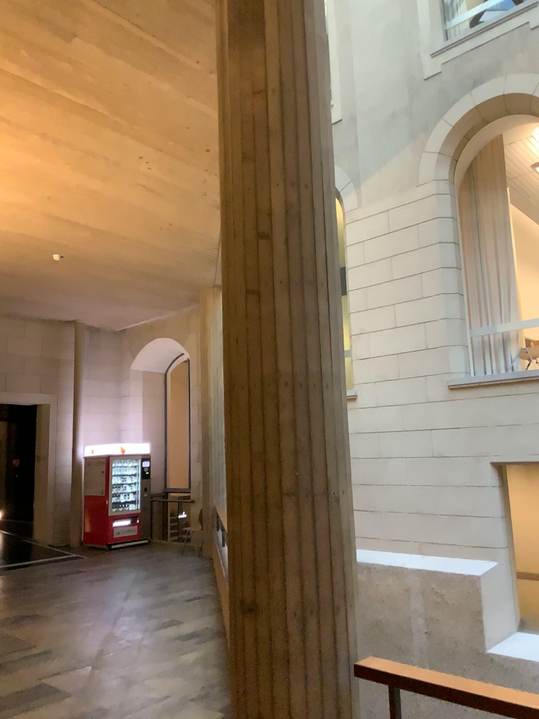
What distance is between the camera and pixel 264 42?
2662mm

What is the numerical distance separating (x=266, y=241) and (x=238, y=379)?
1.93 ft

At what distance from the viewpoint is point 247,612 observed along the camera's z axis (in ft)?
7.65

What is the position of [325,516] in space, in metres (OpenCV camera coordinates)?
(0.22, 0.64, 2.32)

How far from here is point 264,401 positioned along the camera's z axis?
2398mm

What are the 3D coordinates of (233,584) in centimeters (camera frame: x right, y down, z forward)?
(-14, 93, 239)

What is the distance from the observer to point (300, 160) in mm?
2598

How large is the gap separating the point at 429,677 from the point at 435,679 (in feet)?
0.09

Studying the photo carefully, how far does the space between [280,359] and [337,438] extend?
394mm

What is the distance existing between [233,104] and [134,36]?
2.27m

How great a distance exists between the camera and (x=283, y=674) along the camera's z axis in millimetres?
2207

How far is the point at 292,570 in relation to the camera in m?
2.27

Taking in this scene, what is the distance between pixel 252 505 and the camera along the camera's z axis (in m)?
2.38

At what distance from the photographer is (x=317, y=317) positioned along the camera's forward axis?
2.47 meters

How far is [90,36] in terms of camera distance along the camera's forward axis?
432 centimetres

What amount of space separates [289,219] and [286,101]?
0.55m

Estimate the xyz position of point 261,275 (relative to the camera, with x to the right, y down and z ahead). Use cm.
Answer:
(-3, -32, 250)
